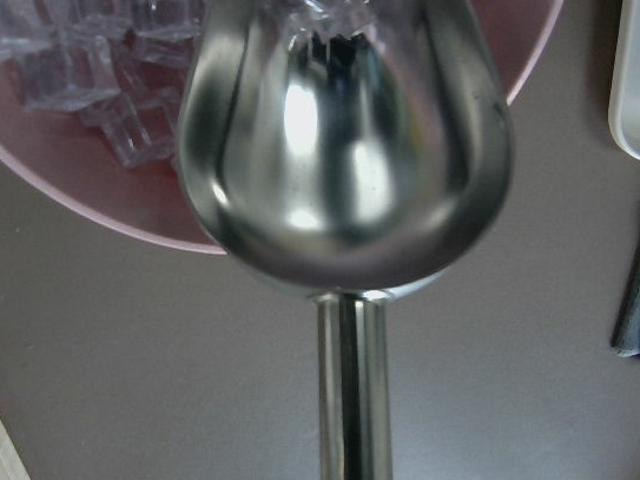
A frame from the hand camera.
I want the one farther from the camera, the surface at column 262, row 89 or the surface at column 502, row 342. the surface at column 502, row 342
Need depth of the surface at column 472, row 60 from the camera. A rough figure will do. Spell it out. one hundred twenty-five millimetres
Compared with the surface at column 259, row 298, is the surface at column 423, row 440 closer to the camera? Yes or no? no
